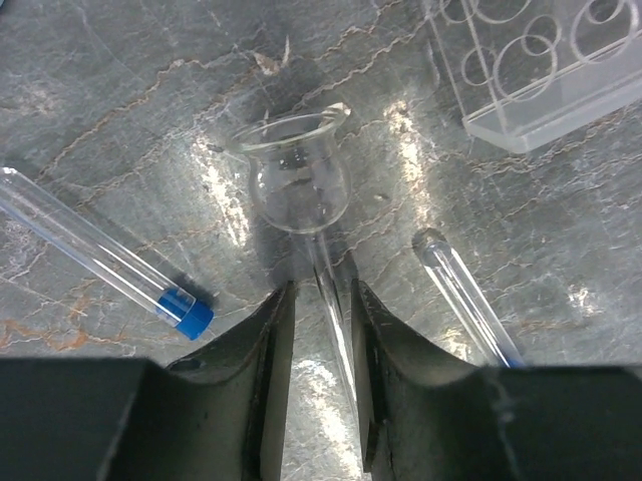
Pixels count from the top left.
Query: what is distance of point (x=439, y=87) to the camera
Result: Point (x=439, y=87) sits about 4.9 inches away.
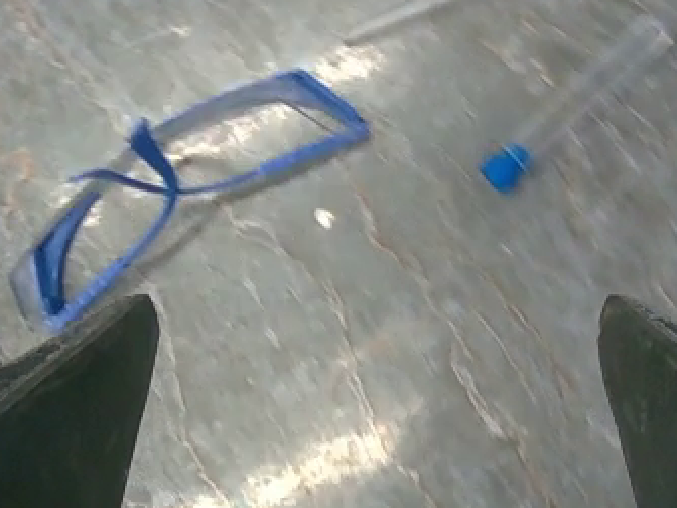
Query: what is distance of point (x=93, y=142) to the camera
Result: Point (x=93, y=142) sits about 13.1 inches away.
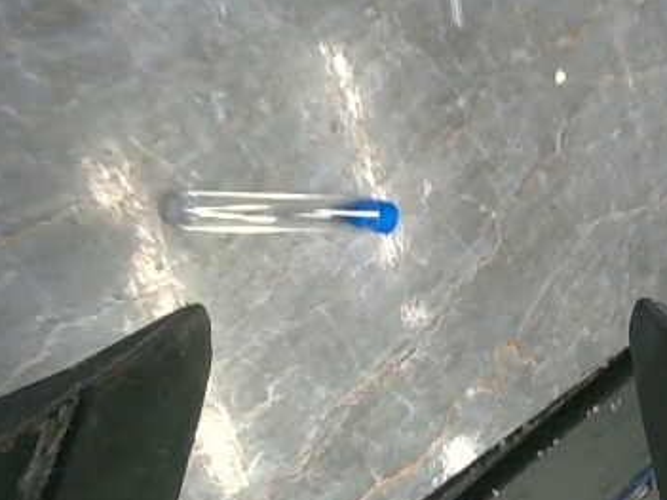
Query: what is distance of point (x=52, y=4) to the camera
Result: Point (x=52, y=4) sits about 8.8 inches away.
